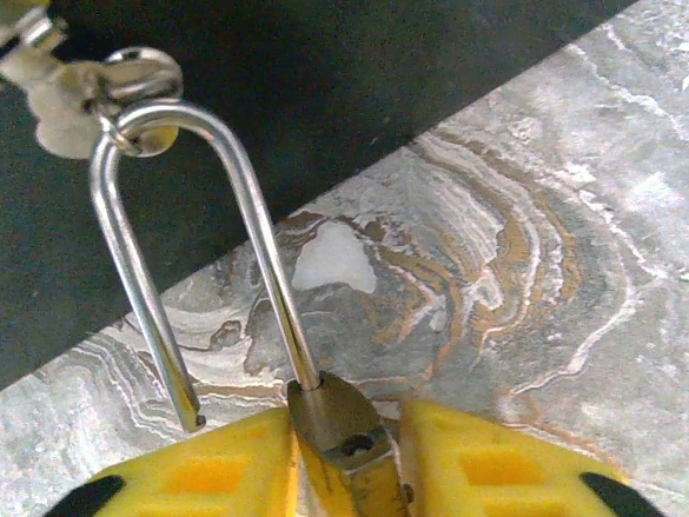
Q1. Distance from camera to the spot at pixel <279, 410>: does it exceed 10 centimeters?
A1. no

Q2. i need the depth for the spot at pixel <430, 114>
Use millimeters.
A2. approx. 106 millimeters

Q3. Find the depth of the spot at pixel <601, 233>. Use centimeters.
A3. approx. 9.2 centimeters

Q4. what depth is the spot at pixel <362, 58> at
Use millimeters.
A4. approx. 85 millimeters

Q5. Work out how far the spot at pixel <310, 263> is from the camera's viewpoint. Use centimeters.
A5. approx. 11.4 centimeters

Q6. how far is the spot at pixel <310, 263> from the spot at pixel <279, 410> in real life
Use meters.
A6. approx. 0.039 meters

